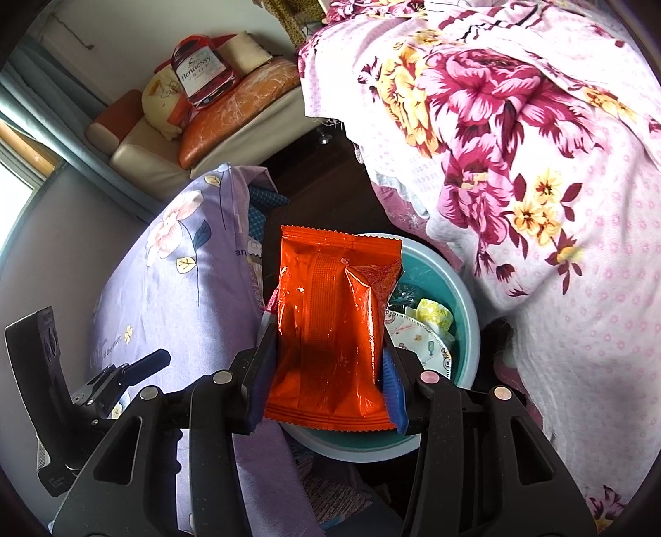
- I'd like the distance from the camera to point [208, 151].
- 87.8 cm
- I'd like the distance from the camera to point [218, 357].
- 23.0 cm
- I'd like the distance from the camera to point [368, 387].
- 9.8 cm
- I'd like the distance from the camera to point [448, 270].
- 21.5 cm
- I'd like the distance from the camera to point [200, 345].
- 24.5 cm
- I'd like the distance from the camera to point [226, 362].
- 22.7 cm
